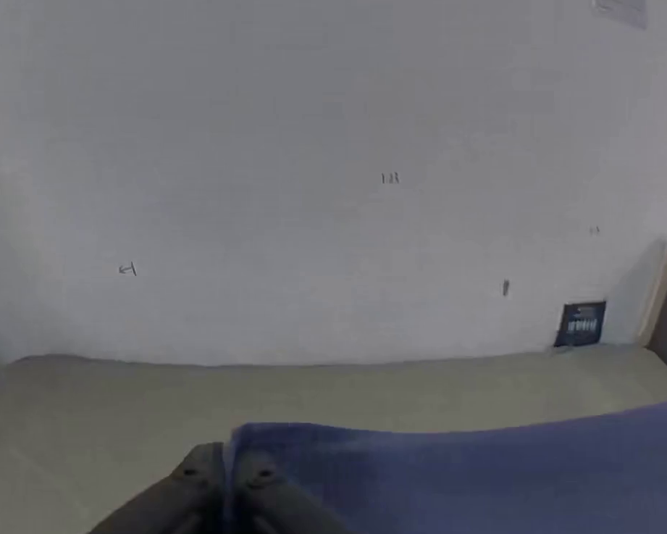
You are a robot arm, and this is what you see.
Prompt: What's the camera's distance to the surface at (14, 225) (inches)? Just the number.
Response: 33.2

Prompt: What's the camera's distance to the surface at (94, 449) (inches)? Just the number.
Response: 27.5

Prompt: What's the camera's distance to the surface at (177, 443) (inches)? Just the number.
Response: 29.8

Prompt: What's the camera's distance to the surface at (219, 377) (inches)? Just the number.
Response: 38.3

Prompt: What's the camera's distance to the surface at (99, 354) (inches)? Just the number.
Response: 40.1

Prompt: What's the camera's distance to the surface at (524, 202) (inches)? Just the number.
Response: 38.3

